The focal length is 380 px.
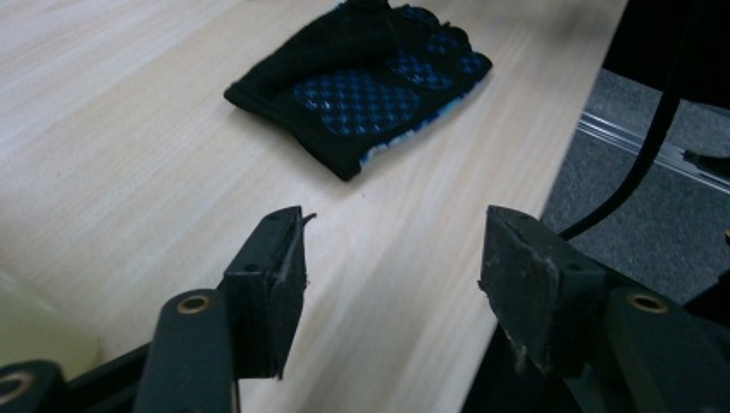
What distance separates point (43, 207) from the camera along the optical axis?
0.135 metres

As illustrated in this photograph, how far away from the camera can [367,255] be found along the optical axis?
5.37 inches

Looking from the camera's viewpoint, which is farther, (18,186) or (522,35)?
(522,35)

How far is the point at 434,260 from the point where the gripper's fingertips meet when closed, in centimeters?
3.1

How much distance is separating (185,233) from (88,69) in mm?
104

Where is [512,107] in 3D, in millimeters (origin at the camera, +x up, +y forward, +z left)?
(49, 183, -72)

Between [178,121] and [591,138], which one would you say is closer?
[178,121]

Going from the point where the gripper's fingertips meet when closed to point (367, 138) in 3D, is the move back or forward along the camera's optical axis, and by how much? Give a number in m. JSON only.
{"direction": "forward", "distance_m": 0.036}

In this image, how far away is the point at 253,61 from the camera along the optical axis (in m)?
0.185

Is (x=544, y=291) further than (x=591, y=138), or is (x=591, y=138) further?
(x=591, y=138)

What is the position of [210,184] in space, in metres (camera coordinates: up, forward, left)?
(0.009, 0.146, 0.061)

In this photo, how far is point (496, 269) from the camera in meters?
0.092

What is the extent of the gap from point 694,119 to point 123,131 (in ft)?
4.994

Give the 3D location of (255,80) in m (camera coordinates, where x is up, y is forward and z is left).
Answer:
(0.054, 0.159, 0.047)

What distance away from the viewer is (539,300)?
0.240 ft

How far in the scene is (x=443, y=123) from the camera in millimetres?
174

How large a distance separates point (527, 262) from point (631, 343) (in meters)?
0.025

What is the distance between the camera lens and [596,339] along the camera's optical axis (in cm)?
6.7

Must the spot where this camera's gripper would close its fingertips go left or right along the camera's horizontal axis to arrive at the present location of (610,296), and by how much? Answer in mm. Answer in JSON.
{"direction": "right", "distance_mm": 33}

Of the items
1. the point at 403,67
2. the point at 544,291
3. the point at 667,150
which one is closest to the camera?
the point at 544,291

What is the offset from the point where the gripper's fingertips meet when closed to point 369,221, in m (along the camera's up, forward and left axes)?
(0.002, 0.030, 0.008)

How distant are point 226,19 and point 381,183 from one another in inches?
5.15

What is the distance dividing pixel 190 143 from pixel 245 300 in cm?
11.0

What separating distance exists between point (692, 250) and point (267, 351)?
1.173 m

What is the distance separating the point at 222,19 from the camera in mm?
200

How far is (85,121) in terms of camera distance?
157 mm

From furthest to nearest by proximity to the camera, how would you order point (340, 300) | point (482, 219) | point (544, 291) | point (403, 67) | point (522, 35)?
1. point (522, 35)
2. point (403, 67)
3. point (482, 219)
4. point (340, 300)
5. point (544, 291)
